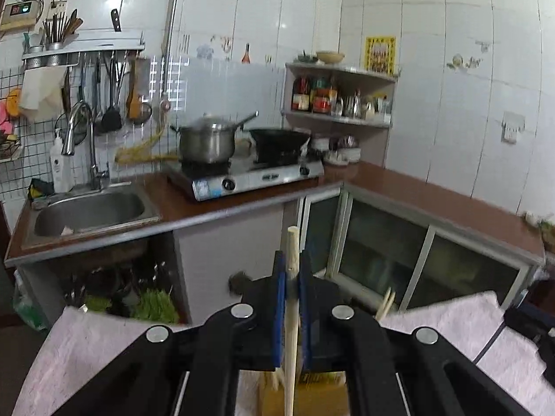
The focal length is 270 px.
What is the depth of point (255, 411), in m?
0.301
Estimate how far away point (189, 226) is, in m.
0.919
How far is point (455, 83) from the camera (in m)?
1.366
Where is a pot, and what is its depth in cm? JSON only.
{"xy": [207, 142], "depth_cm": 103.6}
